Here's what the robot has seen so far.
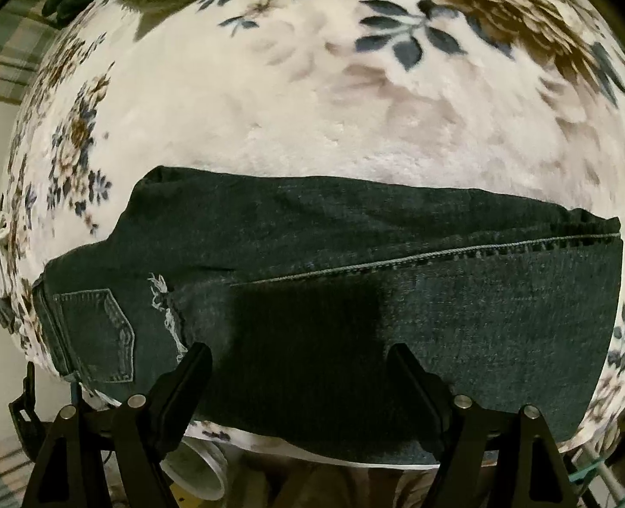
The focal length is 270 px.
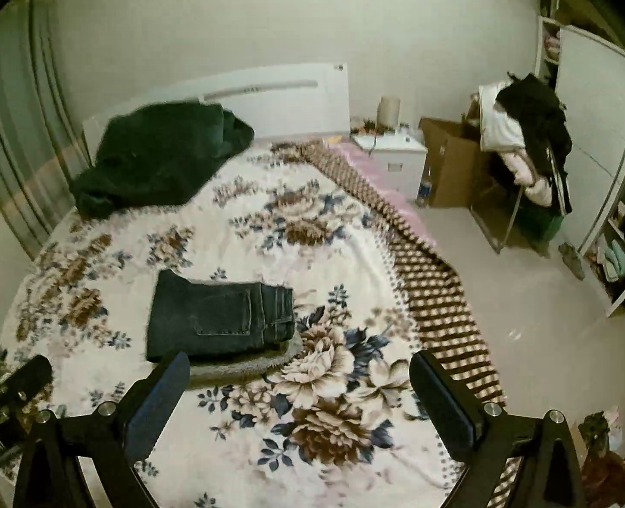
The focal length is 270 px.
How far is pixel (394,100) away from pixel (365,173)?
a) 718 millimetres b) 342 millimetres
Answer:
a
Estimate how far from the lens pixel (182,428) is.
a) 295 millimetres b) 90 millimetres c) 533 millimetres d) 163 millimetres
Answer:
a
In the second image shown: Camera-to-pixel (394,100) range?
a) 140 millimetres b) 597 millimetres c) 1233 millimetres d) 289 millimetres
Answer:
c
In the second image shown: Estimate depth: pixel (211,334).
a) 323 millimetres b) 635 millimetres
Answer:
a
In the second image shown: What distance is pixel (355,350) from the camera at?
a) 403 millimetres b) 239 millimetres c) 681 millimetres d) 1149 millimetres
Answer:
a
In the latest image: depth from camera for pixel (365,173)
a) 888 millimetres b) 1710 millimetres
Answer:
a
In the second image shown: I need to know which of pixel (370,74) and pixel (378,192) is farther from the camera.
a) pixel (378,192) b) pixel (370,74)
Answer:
b
